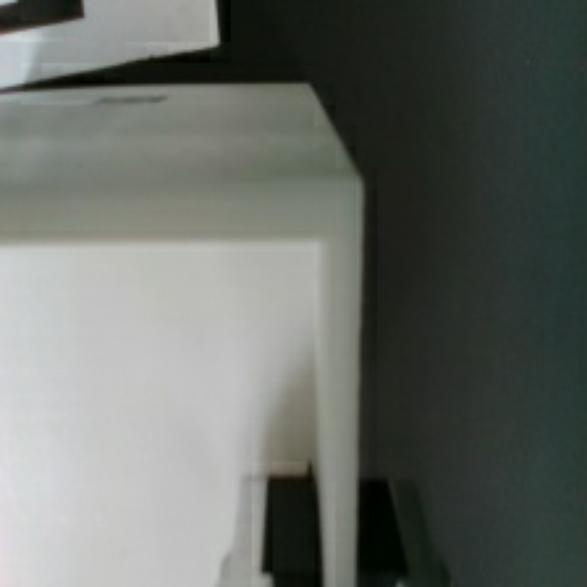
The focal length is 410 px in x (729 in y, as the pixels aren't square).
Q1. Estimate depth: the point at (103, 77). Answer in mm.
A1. 160

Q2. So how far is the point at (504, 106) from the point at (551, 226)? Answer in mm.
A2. 38

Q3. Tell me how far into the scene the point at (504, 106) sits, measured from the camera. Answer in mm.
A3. 169

